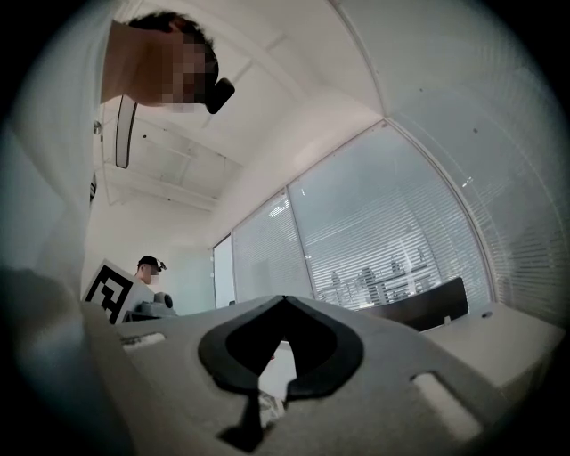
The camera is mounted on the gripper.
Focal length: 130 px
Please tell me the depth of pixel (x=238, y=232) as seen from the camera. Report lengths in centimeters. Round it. 195 cm
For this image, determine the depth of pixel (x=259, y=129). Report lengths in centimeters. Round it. 199 cm
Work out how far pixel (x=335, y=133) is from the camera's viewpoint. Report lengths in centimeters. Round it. 120 cm
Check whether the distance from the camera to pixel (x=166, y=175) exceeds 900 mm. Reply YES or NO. YES
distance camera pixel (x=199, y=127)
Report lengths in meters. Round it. 1.67 m
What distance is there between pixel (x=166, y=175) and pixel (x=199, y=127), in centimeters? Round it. 122 cm
